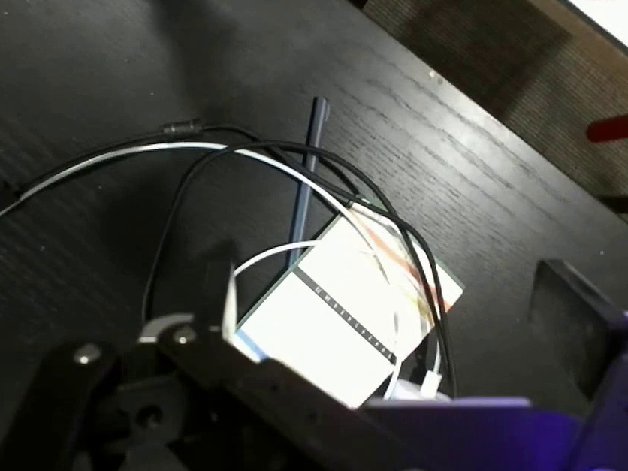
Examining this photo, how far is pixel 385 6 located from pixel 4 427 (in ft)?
3.069

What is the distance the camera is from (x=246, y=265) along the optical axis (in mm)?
369

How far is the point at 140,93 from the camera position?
35.3 cm

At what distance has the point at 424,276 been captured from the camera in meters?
0.373

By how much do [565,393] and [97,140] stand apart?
0.368 meters

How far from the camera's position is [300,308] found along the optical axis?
374 millimetres

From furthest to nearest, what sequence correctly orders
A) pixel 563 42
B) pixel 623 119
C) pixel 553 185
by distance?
pixel 563 42 > pixel 623 119 > pixel 553 185

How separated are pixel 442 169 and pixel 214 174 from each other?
0.154 meters

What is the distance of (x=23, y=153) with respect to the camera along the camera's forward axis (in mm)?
349

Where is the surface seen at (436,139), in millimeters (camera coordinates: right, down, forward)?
(82, -65, 375)

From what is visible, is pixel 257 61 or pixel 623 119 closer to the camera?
pixel 257 61

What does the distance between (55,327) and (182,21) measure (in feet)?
0.720

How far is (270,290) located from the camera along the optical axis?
1.217 ft

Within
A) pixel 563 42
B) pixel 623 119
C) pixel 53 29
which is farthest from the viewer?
pixel 563 42

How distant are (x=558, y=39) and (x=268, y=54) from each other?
0.890m

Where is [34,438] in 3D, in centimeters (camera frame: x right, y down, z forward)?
(-4.4, 3.2, 8.4)

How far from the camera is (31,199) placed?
0.352 meters

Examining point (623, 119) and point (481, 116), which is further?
point (623, 119)

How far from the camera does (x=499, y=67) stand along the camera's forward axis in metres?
1.057

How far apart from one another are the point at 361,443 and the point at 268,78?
12.38 inches

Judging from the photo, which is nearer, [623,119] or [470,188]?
[470,188]

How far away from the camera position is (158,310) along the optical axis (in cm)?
36.9

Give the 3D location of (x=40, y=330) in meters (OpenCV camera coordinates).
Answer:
(-0.184, 0.064, 0.361)
